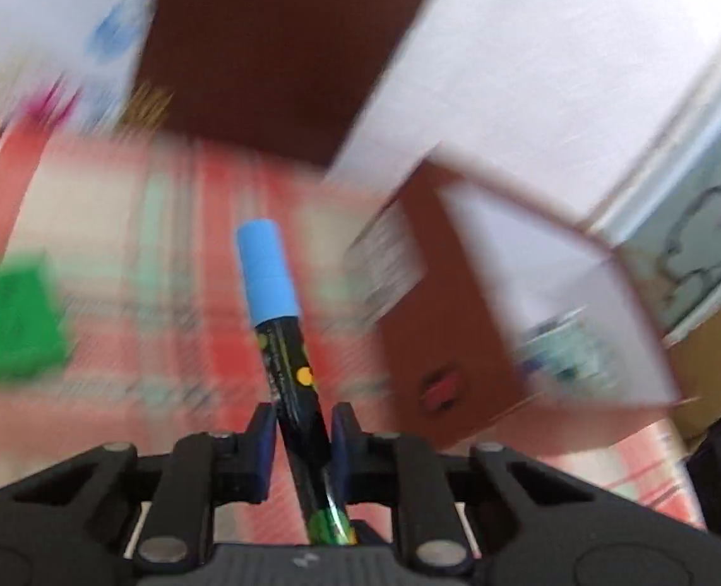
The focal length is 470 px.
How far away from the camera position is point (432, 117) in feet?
1.578

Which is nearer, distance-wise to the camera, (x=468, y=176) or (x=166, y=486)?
(x=166, y=486)

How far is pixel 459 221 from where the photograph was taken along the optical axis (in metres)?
0.271

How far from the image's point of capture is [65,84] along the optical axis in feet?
0.952

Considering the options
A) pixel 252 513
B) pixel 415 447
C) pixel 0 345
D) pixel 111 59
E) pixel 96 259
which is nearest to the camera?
pixel 415 447

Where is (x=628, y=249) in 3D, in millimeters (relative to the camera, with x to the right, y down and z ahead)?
(524, -86, 807)

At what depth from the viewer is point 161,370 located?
230 millimetres

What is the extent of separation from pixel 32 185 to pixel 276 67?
0.214m

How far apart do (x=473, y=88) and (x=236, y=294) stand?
1.141 feet

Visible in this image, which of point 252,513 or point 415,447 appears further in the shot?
point 252,513

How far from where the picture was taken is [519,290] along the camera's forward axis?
1.565 feet

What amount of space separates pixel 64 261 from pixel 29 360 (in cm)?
7.8

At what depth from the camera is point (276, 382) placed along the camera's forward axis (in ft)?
0.443

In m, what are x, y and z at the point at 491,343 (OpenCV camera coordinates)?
(0.068, 0.025, 0.235)

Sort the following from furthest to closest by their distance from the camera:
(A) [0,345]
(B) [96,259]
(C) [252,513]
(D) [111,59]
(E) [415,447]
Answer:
(D) [111,59], (B) [96,259], (C) [252,513], (A) [0,345], (E) [415,447]

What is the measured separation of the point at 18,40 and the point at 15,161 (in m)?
0.102

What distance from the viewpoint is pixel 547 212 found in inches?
15.40

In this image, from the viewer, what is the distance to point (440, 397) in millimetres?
258

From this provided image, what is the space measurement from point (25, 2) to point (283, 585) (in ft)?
1.244

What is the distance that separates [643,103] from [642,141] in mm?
79

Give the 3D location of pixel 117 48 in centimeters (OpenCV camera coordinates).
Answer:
(-17.9, -19.0, 28.9)

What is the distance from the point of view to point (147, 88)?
32.5cm
